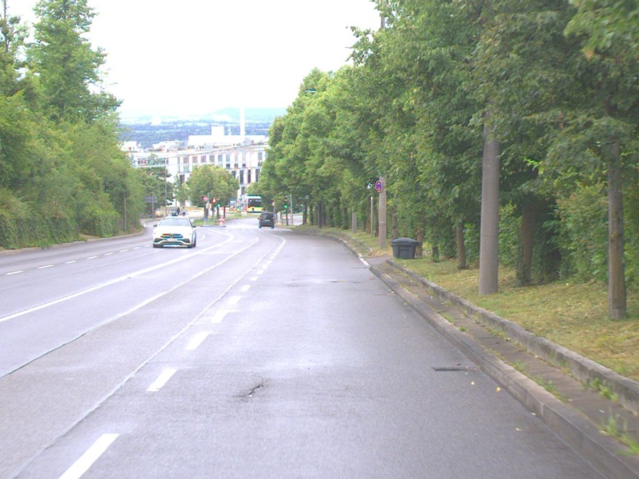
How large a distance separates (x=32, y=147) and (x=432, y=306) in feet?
159

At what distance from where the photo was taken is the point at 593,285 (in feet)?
88.5

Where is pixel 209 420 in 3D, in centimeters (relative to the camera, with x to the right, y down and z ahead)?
(-85, 138, 1464)

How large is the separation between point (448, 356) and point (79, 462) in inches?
395

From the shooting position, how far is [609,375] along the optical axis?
51.4 ft

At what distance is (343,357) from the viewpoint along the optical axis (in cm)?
2109

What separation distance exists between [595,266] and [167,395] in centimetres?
1198

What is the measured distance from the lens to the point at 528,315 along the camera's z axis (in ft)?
79.0

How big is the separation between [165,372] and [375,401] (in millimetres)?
3637

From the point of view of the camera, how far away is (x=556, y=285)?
29074 mm

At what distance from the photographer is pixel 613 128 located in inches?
761

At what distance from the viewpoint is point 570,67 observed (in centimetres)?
2102

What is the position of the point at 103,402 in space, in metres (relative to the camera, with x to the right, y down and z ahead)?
(-1.80, 1.36, 15.95)

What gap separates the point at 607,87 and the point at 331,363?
4.87m

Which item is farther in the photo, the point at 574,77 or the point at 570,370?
the point at 574,77

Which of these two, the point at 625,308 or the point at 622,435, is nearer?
the point at 622,435

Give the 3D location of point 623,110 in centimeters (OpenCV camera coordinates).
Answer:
(331, -139, 2083)

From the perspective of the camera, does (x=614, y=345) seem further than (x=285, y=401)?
Yes

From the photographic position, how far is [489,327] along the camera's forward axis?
24.4 metres

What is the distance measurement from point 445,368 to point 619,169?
3.74 m

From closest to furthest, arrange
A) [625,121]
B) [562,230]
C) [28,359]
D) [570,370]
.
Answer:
[570,370] → [625,121] → [28,359] → [562,230]

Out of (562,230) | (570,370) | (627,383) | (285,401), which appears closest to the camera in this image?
(627,383)

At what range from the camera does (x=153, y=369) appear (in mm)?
19193
